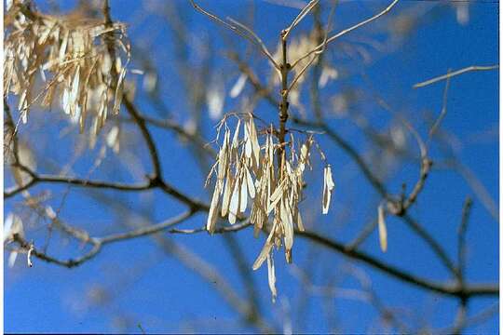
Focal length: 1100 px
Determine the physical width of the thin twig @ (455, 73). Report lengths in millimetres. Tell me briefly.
The real width of the thin twig @ (455, 73) is roughly 3 millimetres.
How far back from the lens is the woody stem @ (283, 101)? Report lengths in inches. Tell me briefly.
The distance from the camera to the woody stem @ (283, 101) is 27.4 inches.
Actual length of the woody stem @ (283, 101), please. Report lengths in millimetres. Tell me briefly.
The true length of the woody stem @ (283, 101), not its pixel size, is 88 millimetres.
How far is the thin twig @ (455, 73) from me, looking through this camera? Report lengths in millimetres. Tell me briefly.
The thin twig @ (455, 73) appears at a camera distance of 797 millimetres.
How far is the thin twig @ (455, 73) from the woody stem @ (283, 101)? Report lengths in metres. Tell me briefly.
The distance from the thin twig @ (455, 73) to the woody stem @ (283, 101) is 0.164 metres.
